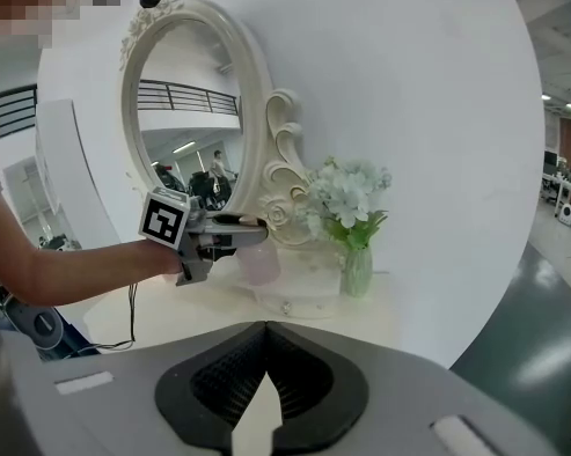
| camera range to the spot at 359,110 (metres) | 0.27 |
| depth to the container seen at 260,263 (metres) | 0.29 |
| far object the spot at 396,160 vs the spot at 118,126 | spot at 118,126 |
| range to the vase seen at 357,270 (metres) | 0.32 |
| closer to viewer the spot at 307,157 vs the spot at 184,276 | spot at 184,276 |
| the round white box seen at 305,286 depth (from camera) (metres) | 0.33 |
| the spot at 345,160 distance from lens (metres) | 0.32 |
